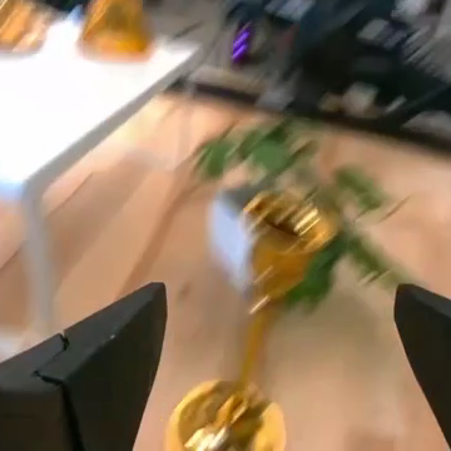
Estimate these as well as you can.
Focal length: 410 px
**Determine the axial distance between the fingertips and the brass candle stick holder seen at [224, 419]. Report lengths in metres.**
0.080

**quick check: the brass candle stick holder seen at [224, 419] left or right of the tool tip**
left

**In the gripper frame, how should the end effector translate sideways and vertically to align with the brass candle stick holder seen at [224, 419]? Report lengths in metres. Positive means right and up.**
-0.023, -0.122

